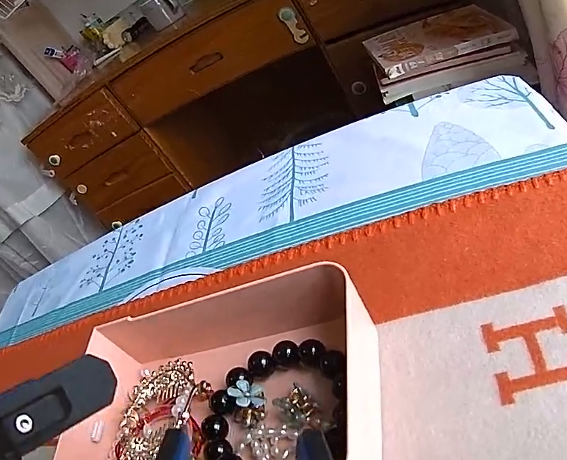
Q1. Please report the distance between the lens and the point at (253, 121).
(A) 139.7cm
(B) 244.6cm
A1. (A)

Q2. Please report the distance between the lens and the point at (394, 188).
(A) 54.8cm
(B) 17.6cm
(C) 31.1cm
A2. (C)

Q3. Please report the distance between the lens and the point at (194, 233).
(A) 21.7cm
(B) 39.5cm
(C) 11.9cm
A3. (B)

Q4. Please report the distance between the lens and the point at (228, 103).
(A) 28.9cm
(B) 62.6cm
(C) 13.3cm
(D) 135.6cm
A4. (D)

Q5. Please report the distance between the lens and the point at (552, 406).
(A) 26.4cm
(B) 15.9cm
A5. (B)

Q6. Please report the distance between the lens and the point at (513, 154).
(A) 48.0cm
(B) 9.5cm
(C) 16.3cm
(D) 28.0cm
A6. (D)

Q7. More than 49cm between the camera and the point at (509, 296)?
(A) No
(B) Yes
A7. (A)

